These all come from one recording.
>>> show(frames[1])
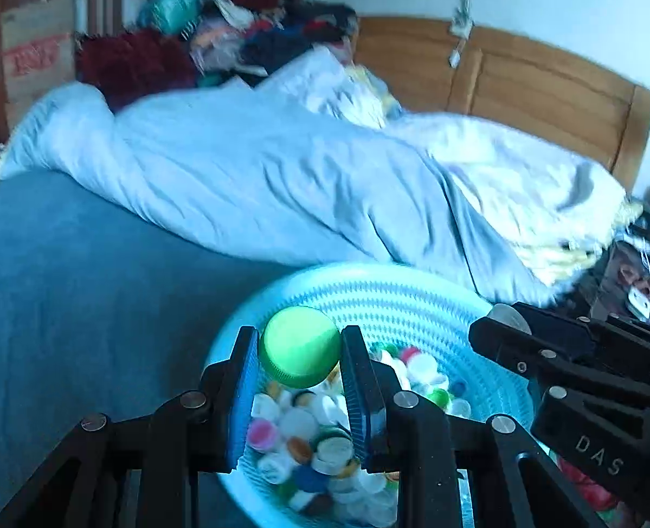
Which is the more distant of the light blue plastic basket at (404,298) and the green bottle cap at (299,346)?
The light blue plastic basket
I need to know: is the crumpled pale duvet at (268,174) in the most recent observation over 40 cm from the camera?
Yes
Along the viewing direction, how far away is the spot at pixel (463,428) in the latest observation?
7.6 cm
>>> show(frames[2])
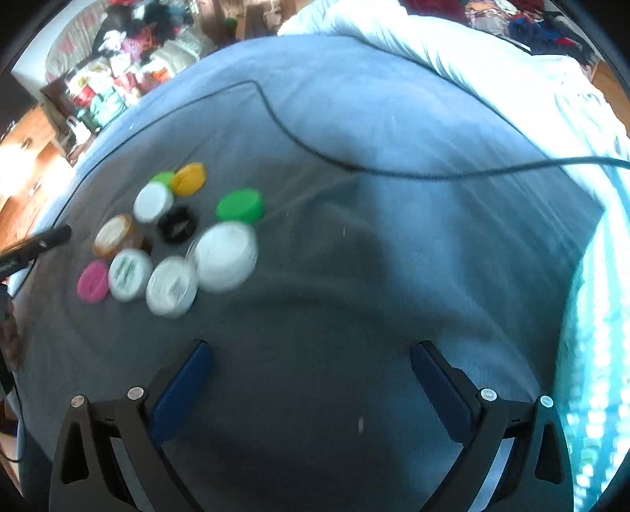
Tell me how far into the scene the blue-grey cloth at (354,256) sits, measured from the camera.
12.7 cm
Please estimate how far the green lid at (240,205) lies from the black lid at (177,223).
5.1 cm
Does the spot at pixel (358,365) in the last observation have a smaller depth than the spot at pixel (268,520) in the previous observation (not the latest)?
Yes
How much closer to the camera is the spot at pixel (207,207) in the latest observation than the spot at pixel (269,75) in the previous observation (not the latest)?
114.5 cm
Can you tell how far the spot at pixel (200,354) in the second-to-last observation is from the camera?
41.5 cm
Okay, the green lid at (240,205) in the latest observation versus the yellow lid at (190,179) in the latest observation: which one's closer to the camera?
The green lid
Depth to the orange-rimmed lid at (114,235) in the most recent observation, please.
14.0 cm
